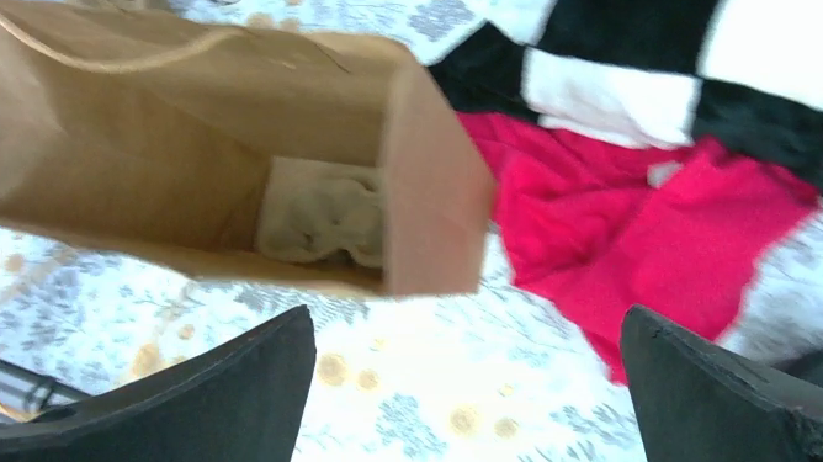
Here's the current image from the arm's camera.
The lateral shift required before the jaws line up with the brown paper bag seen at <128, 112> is 25.0 cm left.
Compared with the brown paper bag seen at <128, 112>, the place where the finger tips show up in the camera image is lower.
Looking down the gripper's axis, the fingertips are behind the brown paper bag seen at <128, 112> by 24.5 cm.
